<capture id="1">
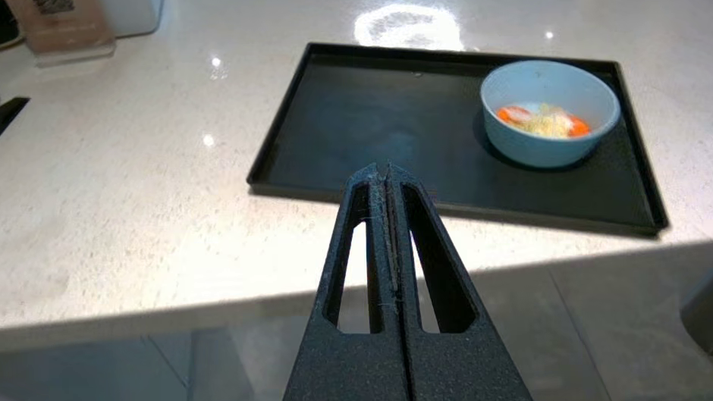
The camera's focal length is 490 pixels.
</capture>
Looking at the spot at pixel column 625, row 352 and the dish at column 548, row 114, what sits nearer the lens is the dish at column 548, row 114.
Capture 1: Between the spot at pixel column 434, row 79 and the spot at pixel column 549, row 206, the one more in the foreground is the spot at pixel column 549, row 206.
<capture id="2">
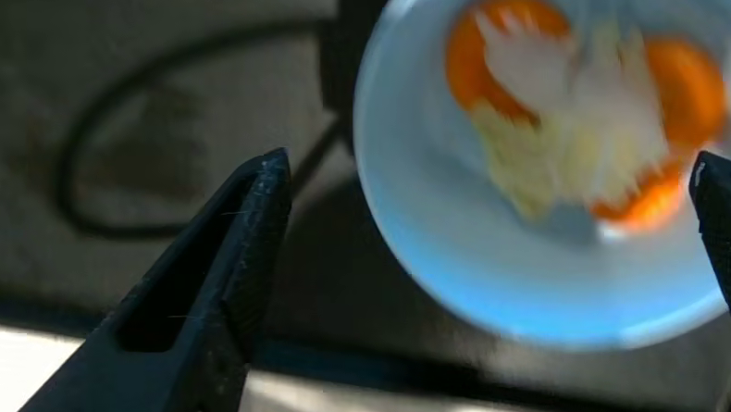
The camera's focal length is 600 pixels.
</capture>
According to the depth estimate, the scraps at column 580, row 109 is 17.5 cm from the camera.
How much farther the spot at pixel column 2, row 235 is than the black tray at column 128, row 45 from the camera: 3.9 cm.
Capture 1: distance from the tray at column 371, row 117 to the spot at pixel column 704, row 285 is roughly 106.6 cm
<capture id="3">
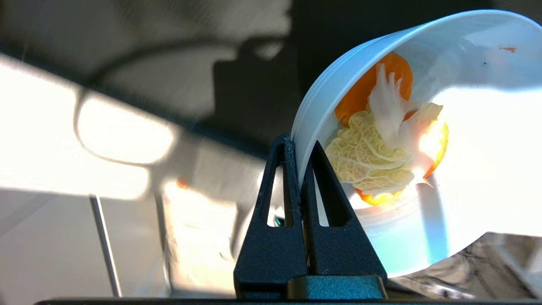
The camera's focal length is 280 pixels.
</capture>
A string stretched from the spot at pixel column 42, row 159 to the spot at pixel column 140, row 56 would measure 11.8 cm.
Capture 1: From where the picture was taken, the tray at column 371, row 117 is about 50.3 cm away.
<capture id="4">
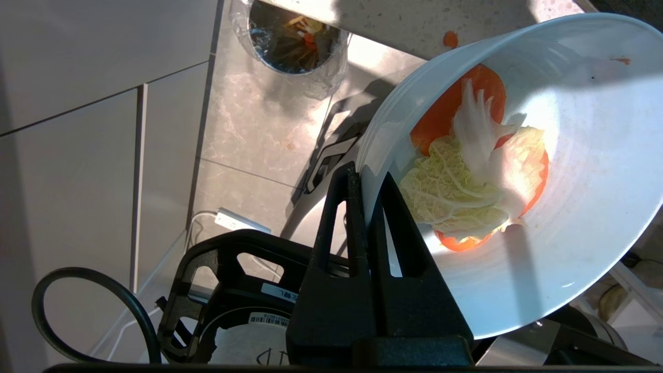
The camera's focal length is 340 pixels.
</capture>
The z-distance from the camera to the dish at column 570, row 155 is 20.4 cm.
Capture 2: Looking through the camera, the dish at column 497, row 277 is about 18.3 cm away.
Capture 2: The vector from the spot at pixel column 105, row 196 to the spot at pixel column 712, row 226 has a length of 20.1 cm.
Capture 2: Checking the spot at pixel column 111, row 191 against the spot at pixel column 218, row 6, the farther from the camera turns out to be the spot at pixel column 111, row 191.
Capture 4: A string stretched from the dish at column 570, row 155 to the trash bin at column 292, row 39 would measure 67.1 cm.
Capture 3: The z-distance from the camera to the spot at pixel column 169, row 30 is 15.8 cm.
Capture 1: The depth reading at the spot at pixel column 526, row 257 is 39.0 cm.
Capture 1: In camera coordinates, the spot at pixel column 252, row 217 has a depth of 41.9 cm.
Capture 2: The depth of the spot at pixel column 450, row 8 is 17.2 cm.
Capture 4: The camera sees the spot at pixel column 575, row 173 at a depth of 20.6 cm.
